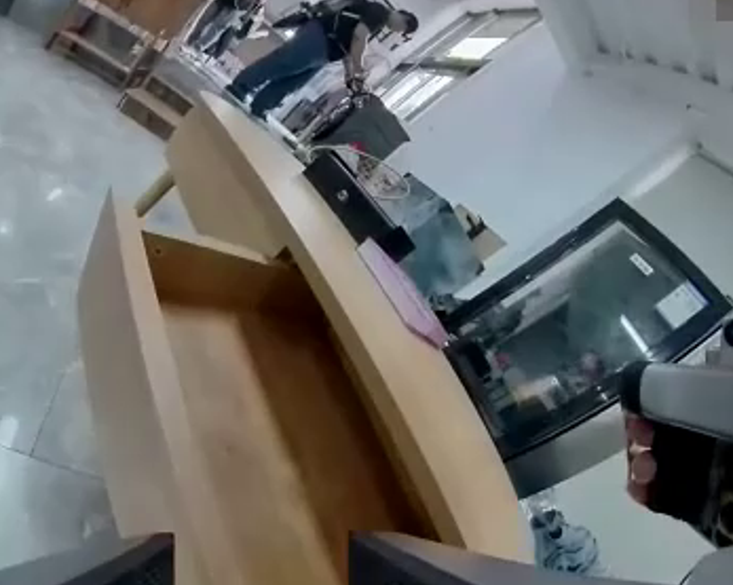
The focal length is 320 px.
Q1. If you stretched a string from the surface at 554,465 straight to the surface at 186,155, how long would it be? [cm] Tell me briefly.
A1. Roughly 105.8 centimeters.

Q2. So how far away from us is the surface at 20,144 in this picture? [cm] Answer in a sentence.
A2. I'd estimate 58.7 centimeters.

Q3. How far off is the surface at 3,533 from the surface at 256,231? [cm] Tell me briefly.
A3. About 50.5 centimeters.

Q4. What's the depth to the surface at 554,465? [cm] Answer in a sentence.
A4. The depth is 73.8 centimeters.

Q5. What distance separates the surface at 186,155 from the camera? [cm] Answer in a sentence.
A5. The depth is 45.5 centimeters.

